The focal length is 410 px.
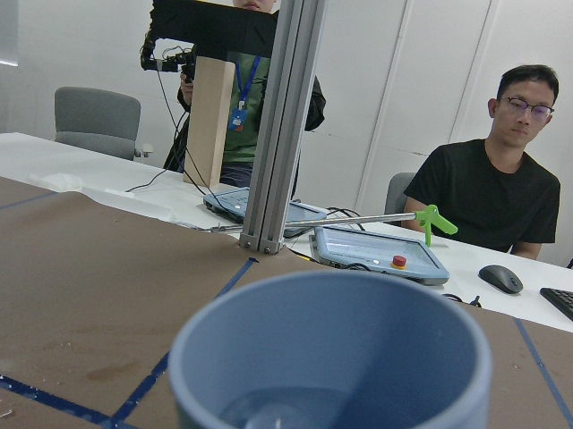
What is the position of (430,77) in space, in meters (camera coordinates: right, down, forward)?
(0.803, -0.767, 2.333)

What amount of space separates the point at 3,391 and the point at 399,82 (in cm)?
239.6

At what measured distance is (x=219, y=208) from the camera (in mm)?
1093

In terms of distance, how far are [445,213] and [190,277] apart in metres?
1.140

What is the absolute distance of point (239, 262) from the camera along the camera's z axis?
61.7 centimetres

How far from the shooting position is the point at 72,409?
1.032ft

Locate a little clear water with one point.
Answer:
[269, 410]

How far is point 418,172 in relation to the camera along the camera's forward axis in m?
1.535

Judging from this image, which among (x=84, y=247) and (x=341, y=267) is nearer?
(x=84, y=247)

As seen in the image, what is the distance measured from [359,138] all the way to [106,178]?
161.9 centimetres

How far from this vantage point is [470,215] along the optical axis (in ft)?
4.695

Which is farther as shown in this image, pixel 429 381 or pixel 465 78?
pixel 465 78

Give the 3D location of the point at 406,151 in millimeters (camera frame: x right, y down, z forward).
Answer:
(701, -365, 2450)

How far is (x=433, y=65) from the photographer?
2.315 meters

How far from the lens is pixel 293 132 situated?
1.970 ft

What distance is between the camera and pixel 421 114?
2389mm

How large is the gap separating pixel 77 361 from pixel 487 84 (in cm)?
246.1

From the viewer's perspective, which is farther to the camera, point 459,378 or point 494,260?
point 494,260
